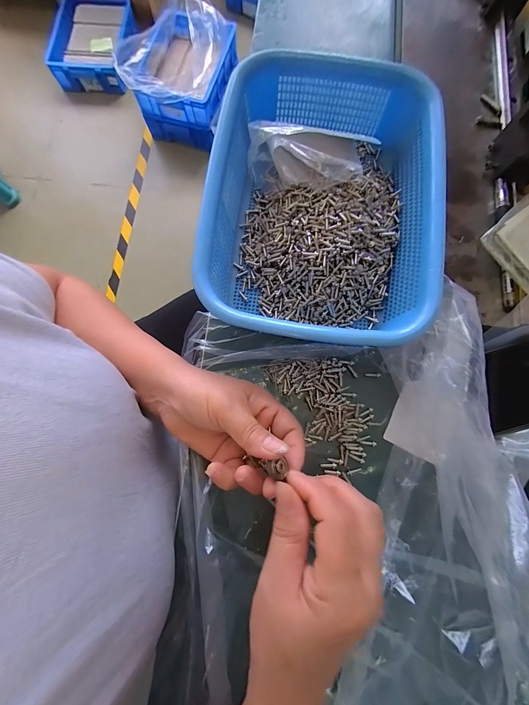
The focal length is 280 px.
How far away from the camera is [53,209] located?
1.259m

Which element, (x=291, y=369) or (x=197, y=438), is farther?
(x=291, y=369)

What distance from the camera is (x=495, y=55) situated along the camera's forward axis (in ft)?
1.157

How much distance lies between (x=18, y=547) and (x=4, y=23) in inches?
111.16

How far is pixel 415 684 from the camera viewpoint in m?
0.223

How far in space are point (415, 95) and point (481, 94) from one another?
0.143 m

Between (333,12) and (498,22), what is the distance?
0.691 feet

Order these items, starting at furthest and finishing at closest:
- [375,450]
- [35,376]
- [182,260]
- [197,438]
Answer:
[182,260] → [375,450] → [197,438] → [35,376]

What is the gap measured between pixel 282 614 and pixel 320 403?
162mm

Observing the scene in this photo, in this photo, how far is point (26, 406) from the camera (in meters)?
0.164

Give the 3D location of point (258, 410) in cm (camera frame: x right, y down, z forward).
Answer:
(-0.5, 4.9, 23.9)

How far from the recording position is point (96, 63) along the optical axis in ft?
4.113

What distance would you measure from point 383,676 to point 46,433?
296 millimetres

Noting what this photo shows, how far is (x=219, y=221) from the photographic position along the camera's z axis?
0.264m

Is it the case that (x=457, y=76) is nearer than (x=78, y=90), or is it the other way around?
(x=457, y=76)

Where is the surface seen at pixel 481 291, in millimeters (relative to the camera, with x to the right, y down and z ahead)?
(224, -63, 291)

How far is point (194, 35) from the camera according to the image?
1045mm

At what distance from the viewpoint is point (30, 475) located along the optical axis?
15.2cm

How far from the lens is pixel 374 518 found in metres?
0.181

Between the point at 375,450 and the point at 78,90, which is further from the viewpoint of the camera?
the point at 78,90

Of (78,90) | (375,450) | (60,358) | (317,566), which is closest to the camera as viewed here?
(317,566)

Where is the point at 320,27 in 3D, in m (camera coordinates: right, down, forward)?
(0.076, -0.435, 0.378)

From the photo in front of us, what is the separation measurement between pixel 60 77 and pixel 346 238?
1898 mm
